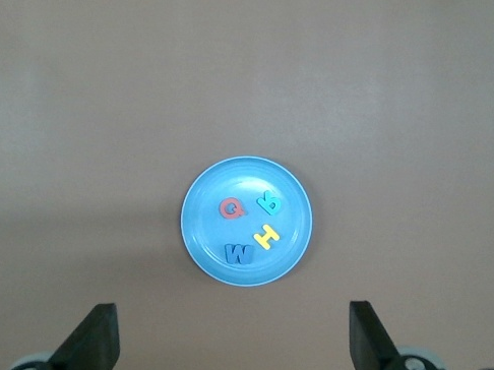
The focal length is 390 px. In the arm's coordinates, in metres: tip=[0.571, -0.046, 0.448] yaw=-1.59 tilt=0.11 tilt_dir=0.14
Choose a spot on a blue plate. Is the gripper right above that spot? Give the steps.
Blue plate: at (245, 210)
Spot straight below the gripper: (256, 199)
Error right in the picture ≈ -0.017 m
Error up in the picture ≈ -0.017 m
Picture right, in the arm's axes = (cos(yaw), sin(yaw)) = (cos(-1.59), sin(-1.59)) = (-0.019, -1.000)
Picture up, in the arm's axes = (-sin(yaw), cos(yaw)) = (1.000, -0.019)
Move = error right × picture right + error up × picture up = -0.017 × (-0.019, -1.000) + (-0.017) × (1.000, -0.019) = (-0.017, 0.017) m
New position = tip + move = (0.571, -0.046) + (-0.017, 0.017) = (0.554, -0.029) m
Length of the move = √((-0.017)² + 0.017²) = 0.024 m
Lined up (within 0.02 m)? 0.024 ≥ 0.02, so no
